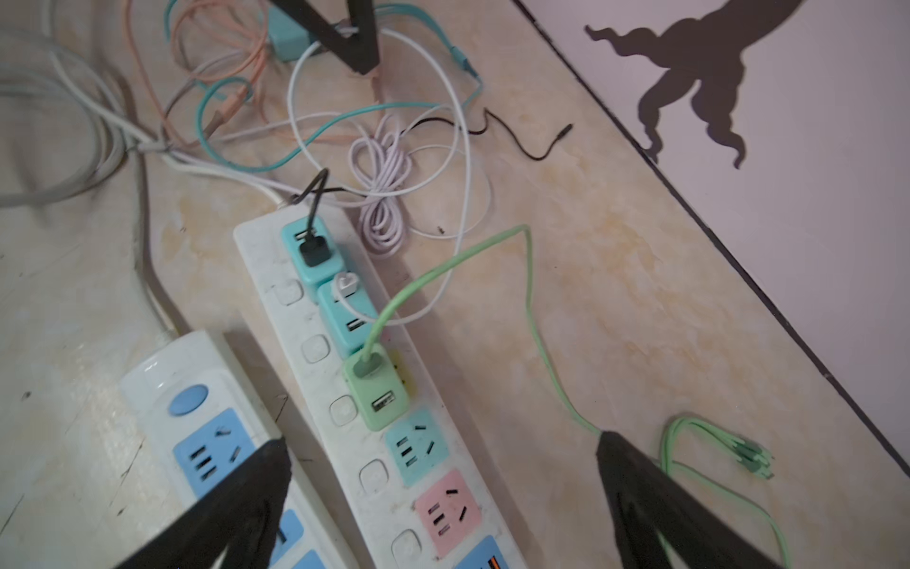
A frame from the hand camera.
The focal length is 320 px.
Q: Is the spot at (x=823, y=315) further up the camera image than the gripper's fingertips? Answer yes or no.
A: Yes.
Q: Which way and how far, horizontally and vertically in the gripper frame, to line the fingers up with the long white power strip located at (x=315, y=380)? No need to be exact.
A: Left: 8 cm, then down: 7 cm.
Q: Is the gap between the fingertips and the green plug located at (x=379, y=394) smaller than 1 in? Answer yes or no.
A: No.
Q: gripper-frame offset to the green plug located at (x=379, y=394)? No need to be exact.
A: Left: 3 cm, then down: 5 cm, then forward: 7 cm.
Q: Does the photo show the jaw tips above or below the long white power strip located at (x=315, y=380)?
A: Below.
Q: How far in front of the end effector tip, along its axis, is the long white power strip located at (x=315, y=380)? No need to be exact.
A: ~10 cm.
